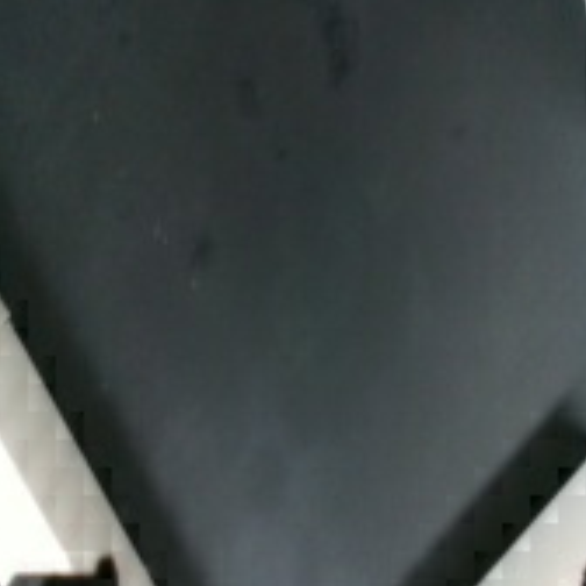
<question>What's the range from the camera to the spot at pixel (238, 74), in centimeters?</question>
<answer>Roughly 18.2 cm from the viewpoint.</answer>
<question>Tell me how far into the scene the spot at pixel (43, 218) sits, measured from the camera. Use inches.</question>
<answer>About 7.4 in.</answer>
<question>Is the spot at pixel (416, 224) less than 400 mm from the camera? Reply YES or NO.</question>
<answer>YES</answer>
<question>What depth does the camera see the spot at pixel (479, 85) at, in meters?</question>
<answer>Estimated at 0.184 m.</answer>
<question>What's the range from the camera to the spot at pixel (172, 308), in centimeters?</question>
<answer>It's about 19.4 cm away.</answer>
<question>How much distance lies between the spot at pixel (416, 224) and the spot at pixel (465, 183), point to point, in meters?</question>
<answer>Approximately 0.018 m.</answer>
